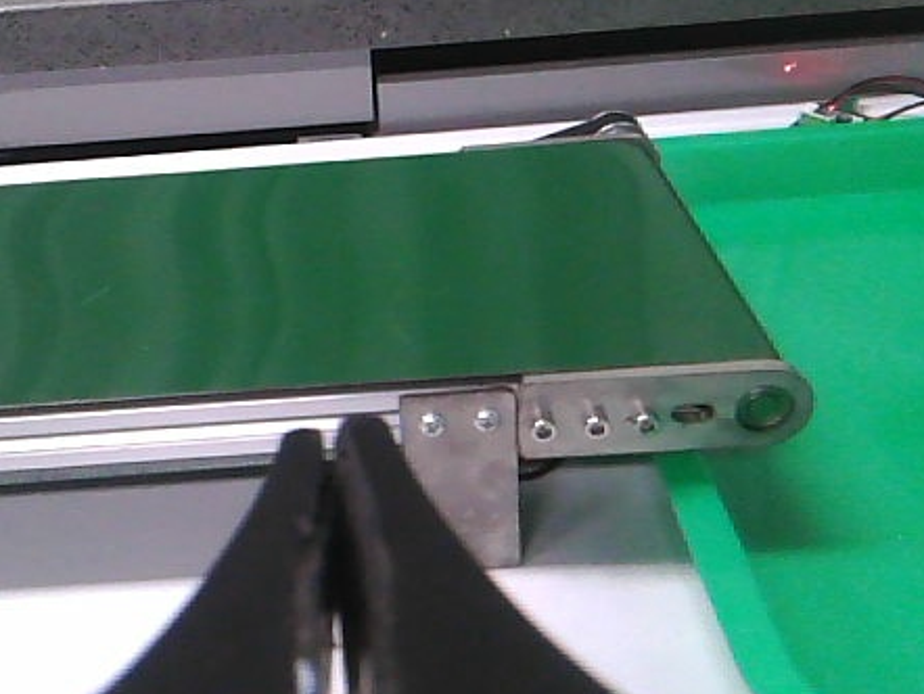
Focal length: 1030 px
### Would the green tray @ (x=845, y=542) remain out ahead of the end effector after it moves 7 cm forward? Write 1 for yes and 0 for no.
1

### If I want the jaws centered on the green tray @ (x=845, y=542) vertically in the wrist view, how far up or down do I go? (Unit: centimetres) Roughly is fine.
13 cm down

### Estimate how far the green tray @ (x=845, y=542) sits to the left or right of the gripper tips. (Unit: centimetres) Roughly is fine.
15 cm to the right

